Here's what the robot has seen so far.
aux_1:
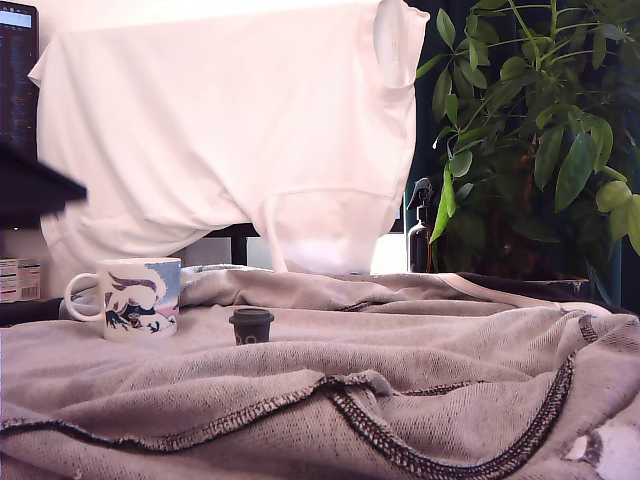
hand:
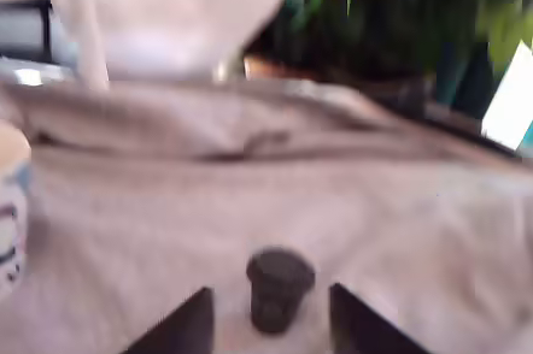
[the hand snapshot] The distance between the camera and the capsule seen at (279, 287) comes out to 27.0 centimetres.
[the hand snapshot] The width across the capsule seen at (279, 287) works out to 3.0 centimetres.
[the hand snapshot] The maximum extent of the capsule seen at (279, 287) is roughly 4.5 centimetres.
